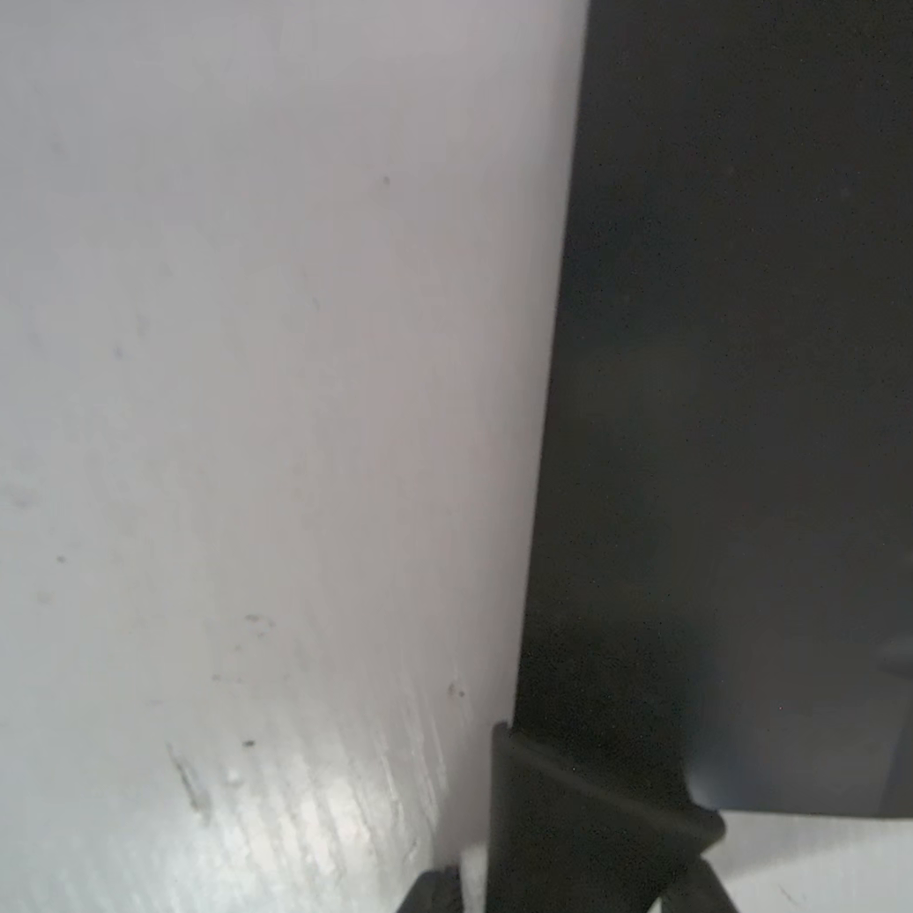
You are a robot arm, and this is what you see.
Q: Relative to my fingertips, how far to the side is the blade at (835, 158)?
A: right by 1.5 in
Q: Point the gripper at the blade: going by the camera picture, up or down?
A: up
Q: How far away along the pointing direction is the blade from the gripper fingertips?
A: roughly 0.9 in
